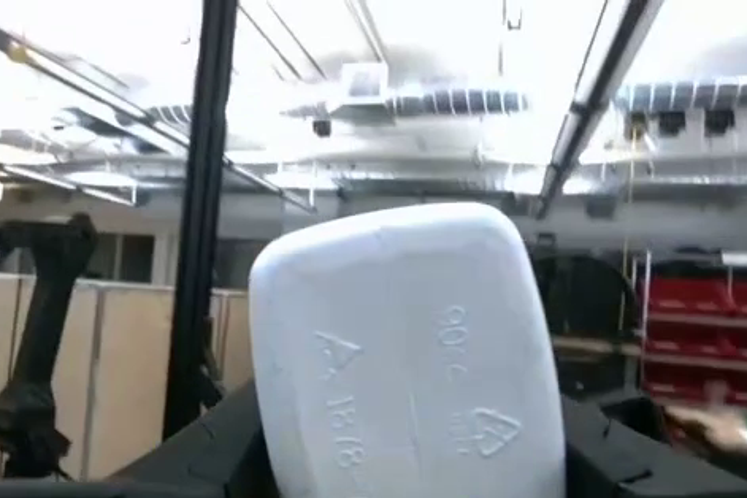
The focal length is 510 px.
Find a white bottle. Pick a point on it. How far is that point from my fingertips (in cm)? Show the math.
Where the fingertips would meet: pixel (382, 375), depth ~ 10.9 cm
White bottle: pixel (409, 389), depth ~ 6.9 cm
Forward = object depth - fingertip depth = 6.9 - 10.9 = -4.0 cm
Right of the fingertips ~ 0.0 cm
Down from the fingertips ~ -0.5 cm
Total distance = sqrt(forward**2 + right**2 + down**2) = sqrt((-4.0)**2 + 0.0**2 + (-0.5)**2) = 4.0 cm
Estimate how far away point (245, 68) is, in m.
3.64
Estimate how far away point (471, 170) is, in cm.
419.4
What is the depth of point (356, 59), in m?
3.54
